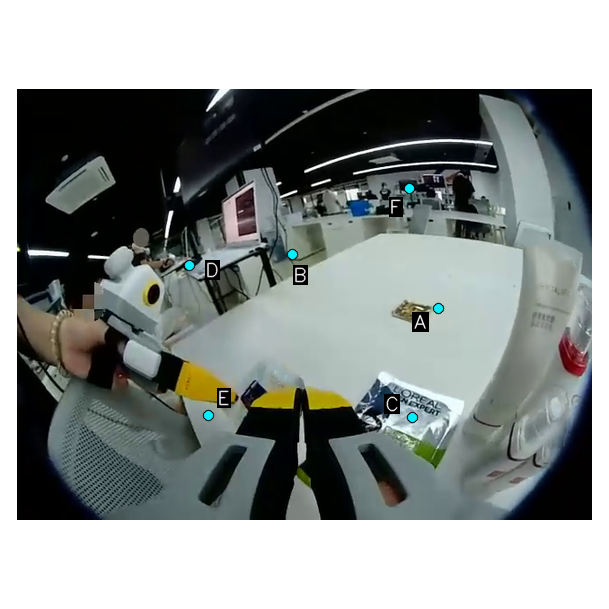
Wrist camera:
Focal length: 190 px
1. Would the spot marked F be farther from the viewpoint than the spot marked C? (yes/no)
yes
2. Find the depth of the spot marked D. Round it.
The depth is 0.73 meters.
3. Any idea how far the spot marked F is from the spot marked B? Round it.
~3.60 meters
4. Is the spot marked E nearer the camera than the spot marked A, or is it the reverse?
The nearer one is the spot marked E.
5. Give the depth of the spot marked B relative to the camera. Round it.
That's 3.72 meters.
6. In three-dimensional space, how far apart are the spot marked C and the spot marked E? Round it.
Around 0.26 meters, point to point.
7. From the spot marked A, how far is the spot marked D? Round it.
I'd say 0.89 meters.
